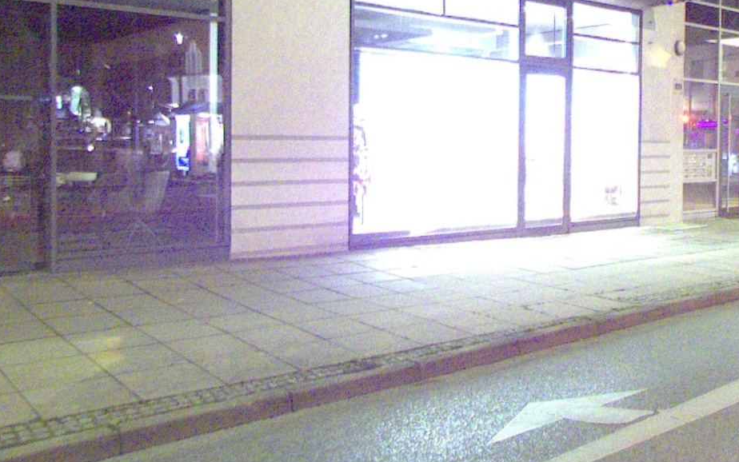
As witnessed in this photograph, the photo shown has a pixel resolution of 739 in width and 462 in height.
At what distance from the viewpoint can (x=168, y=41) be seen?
1218cm

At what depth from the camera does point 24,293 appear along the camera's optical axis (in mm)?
6737

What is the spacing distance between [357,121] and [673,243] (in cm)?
472

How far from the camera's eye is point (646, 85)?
13180 millimetres

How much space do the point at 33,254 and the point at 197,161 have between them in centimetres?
327

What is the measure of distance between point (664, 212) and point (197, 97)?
8.11m

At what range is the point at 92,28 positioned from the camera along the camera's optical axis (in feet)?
43.6

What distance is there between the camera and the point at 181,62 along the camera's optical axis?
460 inches

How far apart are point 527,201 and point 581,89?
2718 mm

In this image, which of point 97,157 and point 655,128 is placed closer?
point 655,128

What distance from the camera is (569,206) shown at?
1220 centimetres

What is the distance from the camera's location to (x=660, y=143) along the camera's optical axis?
13.5m

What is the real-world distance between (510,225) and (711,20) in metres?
6.52

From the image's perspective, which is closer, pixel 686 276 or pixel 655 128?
pixel 686 276

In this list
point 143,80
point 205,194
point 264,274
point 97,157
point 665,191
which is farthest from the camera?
point 97,157

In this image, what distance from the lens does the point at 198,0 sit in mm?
10526

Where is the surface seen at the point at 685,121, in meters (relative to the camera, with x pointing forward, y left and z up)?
(13.90, -5.64, 1.89)

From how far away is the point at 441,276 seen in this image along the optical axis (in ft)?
27.0

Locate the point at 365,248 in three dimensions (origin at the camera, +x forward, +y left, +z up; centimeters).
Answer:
(974, 5, -20)

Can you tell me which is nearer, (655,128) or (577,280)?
(577,280)

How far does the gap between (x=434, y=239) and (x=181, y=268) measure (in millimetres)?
3700

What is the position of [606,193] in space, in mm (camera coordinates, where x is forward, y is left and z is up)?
(14800, -4453, 675)

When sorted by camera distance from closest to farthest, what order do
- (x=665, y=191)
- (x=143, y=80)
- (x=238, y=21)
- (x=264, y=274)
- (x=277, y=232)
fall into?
(x=264, y=274), (x=238, y=21), (x=277, y=232), (x=143, y=80), (x=665, y=191)
